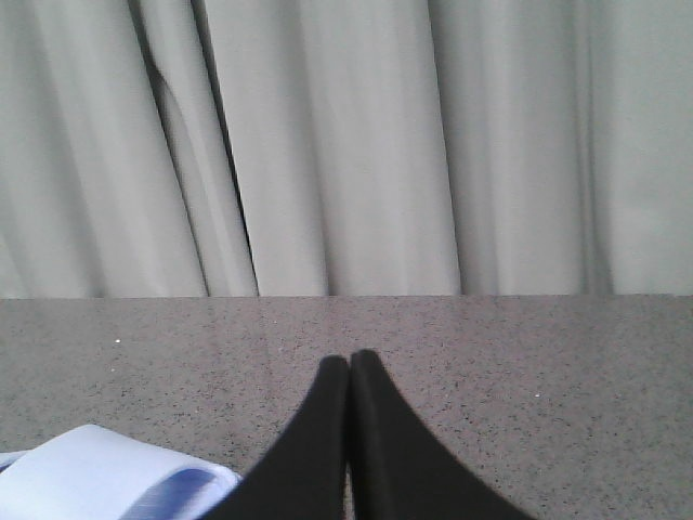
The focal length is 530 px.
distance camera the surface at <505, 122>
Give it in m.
0.565 m
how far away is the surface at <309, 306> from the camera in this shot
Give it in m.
0.647 m
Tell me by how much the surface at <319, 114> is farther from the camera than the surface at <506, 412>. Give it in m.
0.215 m
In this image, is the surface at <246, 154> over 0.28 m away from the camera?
yep
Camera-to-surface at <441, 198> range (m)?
0.603 m
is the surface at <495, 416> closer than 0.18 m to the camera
nope
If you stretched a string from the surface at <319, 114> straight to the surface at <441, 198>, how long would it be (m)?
0.177 m
